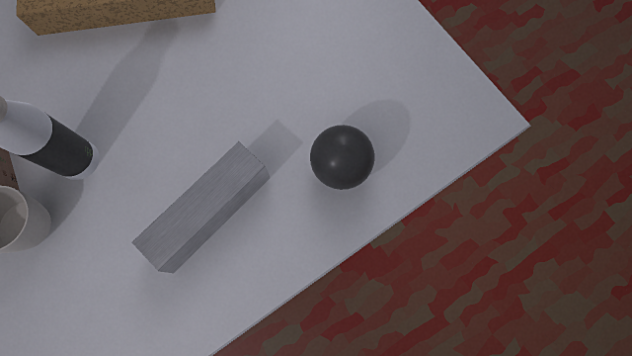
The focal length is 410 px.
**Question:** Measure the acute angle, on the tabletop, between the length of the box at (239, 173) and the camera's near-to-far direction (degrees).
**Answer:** 44

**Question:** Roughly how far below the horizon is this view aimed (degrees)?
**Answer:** 75

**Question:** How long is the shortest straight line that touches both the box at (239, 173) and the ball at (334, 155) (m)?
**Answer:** 0.047

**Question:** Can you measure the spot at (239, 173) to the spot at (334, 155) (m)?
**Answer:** 0.101

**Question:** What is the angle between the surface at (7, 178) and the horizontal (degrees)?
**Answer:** 90

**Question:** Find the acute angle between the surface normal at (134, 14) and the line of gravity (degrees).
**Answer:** 90

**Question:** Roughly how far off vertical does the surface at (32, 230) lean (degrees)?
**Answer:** 5

